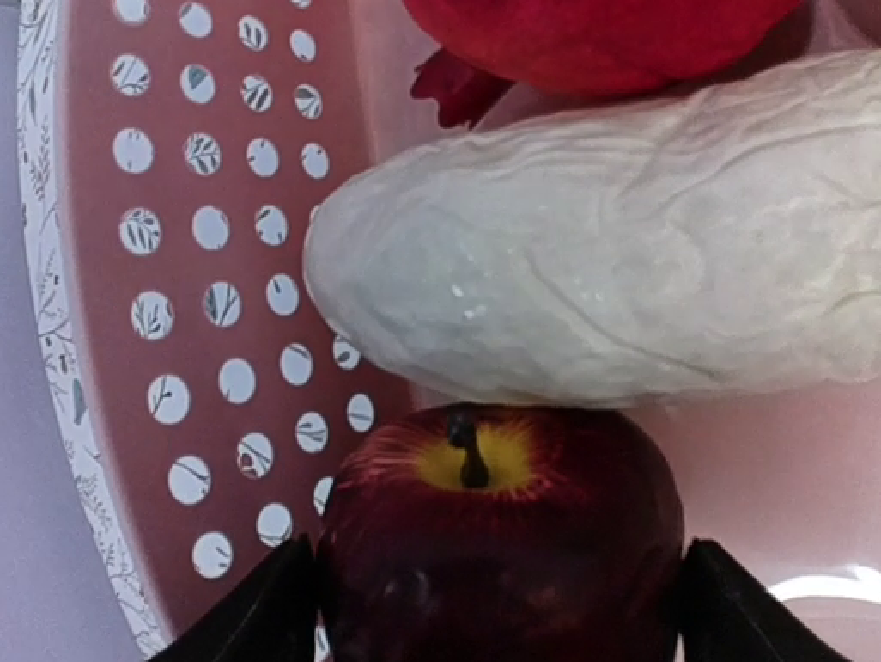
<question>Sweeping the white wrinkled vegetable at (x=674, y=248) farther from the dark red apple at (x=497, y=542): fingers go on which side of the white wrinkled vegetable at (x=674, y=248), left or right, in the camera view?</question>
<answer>Left.</answer>
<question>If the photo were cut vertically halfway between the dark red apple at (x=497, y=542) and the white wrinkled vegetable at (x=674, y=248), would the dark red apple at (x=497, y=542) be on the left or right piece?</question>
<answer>Left.</answer>
